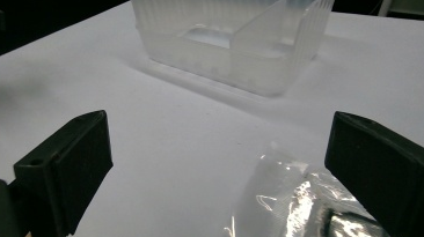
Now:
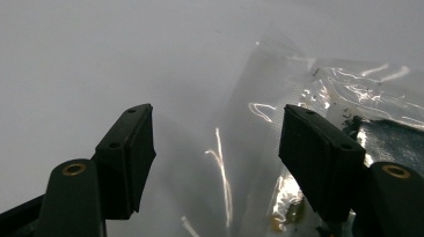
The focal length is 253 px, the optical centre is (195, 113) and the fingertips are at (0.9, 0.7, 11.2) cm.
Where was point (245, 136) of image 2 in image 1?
[252, 220]
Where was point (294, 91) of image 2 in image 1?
[290, 188]
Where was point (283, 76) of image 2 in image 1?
[282, 177]
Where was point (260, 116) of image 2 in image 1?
[263, 206]
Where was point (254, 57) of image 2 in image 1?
[261, 162]
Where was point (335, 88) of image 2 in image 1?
[319, 187]
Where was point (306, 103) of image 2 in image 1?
[297, 197]
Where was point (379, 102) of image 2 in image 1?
[350, 199]
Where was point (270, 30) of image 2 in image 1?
[274, 143]
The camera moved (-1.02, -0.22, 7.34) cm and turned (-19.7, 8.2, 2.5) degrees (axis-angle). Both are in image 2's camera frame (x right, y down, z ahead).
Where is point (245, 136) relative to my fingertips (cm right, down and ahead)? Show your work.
In image 1: (252, 220)
Lens distortion: small
With the camera's turn undone = (252, 220) rotated by (19.7, -8.2, -2.5) degrees = (214, 124)
Shift in x = 214 - 245 = -31 px
Pixels from centre = 214 - 195 = 19 px
Depth = (focal length * move right - pixels from centre * move ahead) / shift = (253 * (-1.02) - 19 * 7.34) / (-31) = (-258.06 - 139.46) / (-31) = -397.52 / (-31) = 12.8 cm
Right of the camera = (x - centre x) * depth / focal length = (245 - 195) * 12.8 / 253 = 2.5 cm
Down from the camera = (y - centre y) * depth / focal length = (136 - 113) * 12.8 / 253 = 1.2 cm
From the fingertips = (right, down, depth) - fingertips = (2.5, 1.2, 12.8) - (0.9, 0.7, 11.2) = (1.6, 0.5, 1.6) cm
If I closed now, would that point be between the fingertips? maybe
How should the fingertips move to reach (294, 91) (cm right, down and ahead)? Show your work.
In image 1: (290, 188)
Lens distortion: small
With the camera's turn undone = (290, 188) rotated by (19.7, -8.2, -2.5) degrees = (249, 95)
Shift in x = 249 - 294 = -45 px
Pixels from centre = 249 - 195 = 54 px
Depth = (focal length * move right - pixels from centre * move ahead) / shift = (253 * (-1.02) - 54 * 7.34) / (-45) = (-258.06 - 396.36) / (-45) = -654.42 / (-45) = 14.5 cm
Right of the camera = (x - centre x) * depth / focal length = (294 - 195) * 14.5 / 253 = 5.7 cm
Down from the camera = (y - centre y) * depth / focal length = (91 - 113) * 14.5 / 253 = -1.3 cm
From the fingertips = (right, down, depth) - fingertips = (5.7, -1.3, 14.5) - (0.9, 0.7, 11.2) = (4.8, -2.0, 3.3) cm
If I closed now, would that point be between the fingertips? no
